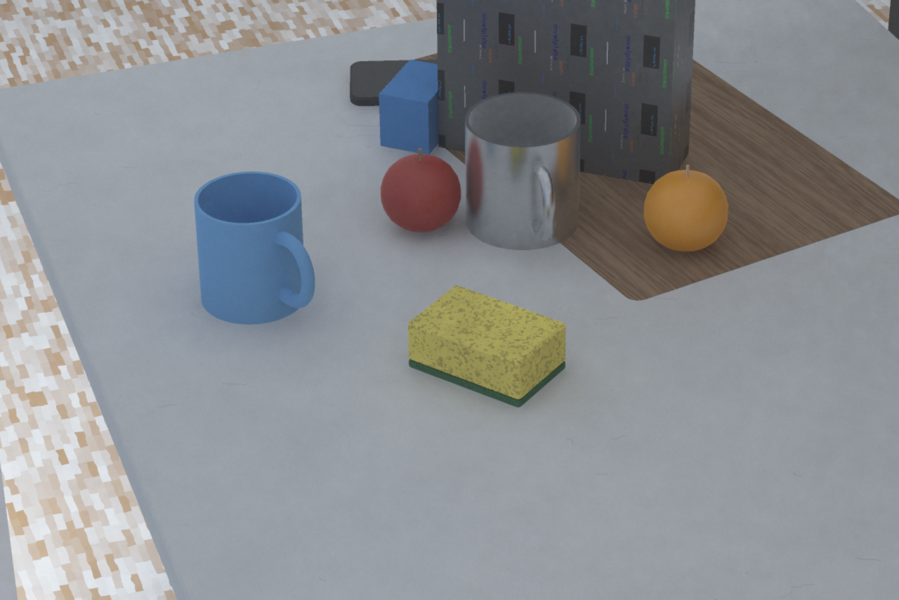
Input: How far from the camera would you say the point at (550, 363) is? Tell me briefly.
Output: Its depth is about 6.1 feet.
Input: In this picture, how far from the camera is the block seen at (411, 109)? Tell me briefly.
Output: 7.0 feet.
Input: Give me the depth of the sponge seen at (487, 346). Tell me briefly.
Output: About 6.0 feet.
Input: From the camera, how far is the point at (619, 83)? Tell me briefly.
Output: Around 6.8 feet.
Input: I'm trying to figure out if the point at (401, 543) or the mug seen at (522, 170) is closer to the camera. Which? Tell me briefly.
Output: Should be the point at (401, 543).
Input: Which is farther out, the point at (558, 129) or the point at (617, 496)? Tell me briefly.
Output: The point at (558, 129) is the more distant one.
